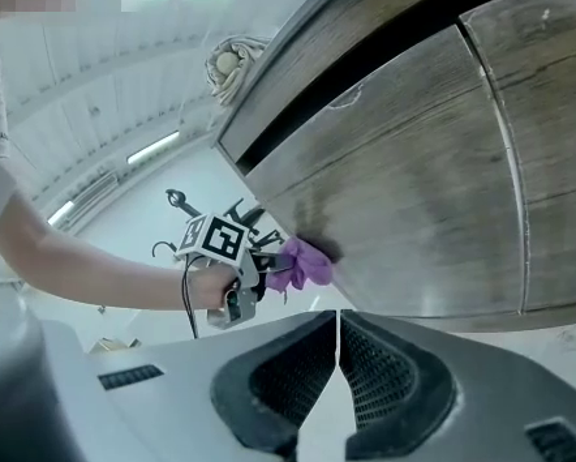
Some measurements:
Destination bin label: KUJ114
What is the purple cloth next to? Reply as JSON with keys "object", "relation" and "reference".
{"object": "purple cloth", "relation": "next to", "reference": "brown wooden surface"}
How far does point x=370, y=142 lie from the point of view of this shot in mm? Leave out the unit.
192
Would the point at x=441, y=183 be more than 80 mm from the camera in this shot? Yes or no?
yes
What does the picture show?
A person's arm holds a gripper device with black-and-white markers, which presses a purple cloth against a brown wooden surface, seen from another gripper.
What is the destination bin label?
The destination bin label is KUJ114.
